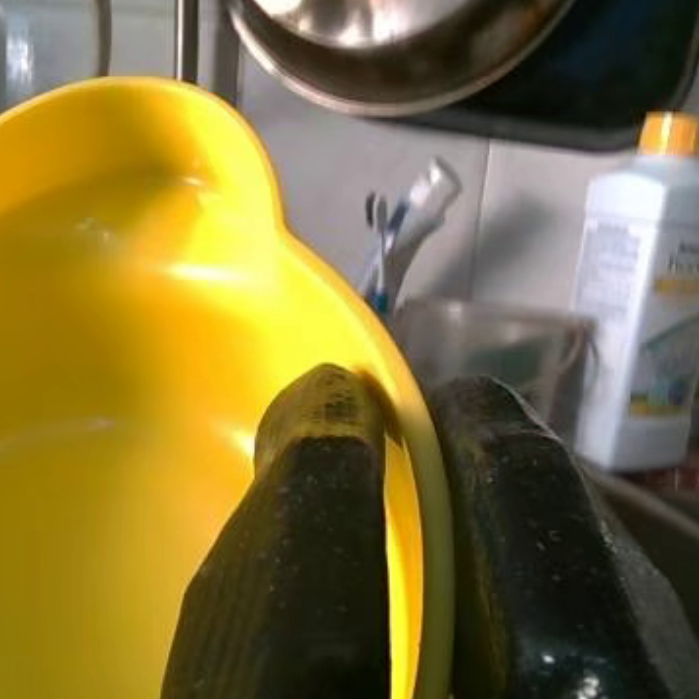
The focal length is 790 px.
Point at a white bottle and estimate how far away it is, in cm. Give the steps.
Pixel: (660, 241)
Opposite edges: (630, 468), (679, 115)
Size in pixels = √((679 − 630)² + (468 − 115)²) = 356 px
Real size ≈ 22.1 cm
Depth = focal length × real size / size in pixels = 790 × 22.1 / 356 = 49.0 cm
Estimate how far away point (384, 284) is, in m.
0.53
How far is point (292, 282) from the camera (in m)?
0.12
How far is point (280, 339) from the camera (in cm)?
13.5
